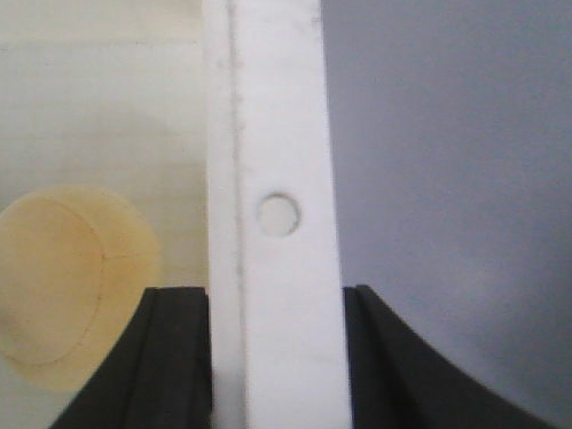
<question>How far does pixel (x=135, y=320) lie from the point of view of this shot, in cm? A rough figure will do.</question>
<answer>10 cm</answer>
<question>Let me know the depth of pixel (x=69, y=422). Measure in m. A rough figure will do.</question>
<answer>0.08 m</answer>
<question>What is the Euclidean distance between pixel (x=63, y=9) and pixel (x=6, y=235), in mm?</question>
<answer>116 mm</answer>
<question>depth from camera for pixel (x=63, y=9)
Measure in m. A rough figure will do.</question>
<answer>0.27 m</answer>
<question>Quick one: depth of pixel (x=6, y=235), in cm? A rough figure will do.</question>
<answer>24 cm</answer>
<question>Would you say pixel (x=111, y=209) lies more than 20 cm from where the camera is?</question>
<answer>yes</answer>
